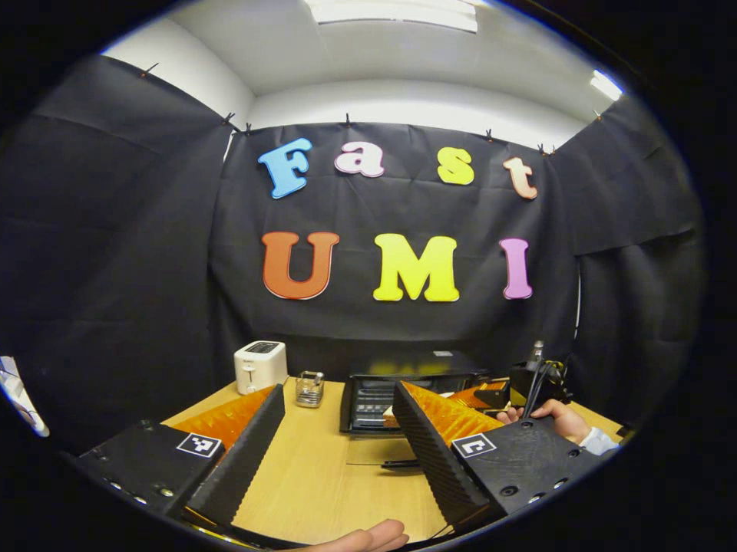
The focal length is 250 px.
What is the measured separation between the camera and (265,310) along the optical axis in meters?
0.809

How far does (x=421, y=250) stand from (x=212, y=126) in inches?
43.22

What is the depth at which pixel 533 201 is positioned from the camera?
3.087ft

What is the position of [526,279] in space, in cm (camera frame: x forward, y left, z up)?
(84.0, -63.8, -1.1)

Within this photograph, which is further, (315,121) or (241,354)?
(315,121)

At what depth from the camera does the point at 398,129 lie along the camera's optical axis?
99.5 cm

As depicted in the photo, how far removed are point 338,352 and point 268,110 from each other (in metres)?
1.529

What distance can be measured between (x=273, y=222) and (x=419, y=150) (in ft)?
2.464

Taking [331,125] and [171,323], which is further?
[331,125]

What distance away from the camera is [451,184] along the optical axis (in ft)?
3.181

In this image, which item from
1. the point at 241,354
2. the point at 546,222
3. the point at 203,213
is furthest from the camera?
the point at 546,222

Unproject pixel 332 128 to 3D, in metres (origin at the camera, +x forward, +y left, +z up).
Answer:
(0.968, 0.152, 0.807)

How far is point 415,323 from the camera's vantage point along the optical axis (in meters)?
0.833

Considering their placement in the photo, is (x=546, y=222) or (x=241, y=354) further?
(x=546, y=222)

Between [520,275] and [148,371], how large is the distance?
4.650 ft

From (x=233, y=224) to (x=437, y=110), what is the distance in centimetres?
133.0

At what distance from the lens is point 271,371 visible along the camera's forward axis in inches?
21.82

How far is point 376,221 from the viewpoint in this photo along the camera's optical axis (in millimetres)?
909

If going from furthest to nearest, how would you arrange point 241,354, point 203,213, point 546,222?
point 546,222 > point 203,213 > point 241,354

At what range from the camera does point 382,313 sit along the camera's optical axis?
84.1cm

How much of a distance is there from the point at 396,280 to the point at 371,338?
24.7 cm

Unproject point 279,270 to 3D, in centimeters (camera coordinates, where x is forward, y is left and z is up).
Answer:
(84.2, 32.1, 2.5)

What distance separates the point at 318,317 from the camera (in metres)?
0.822
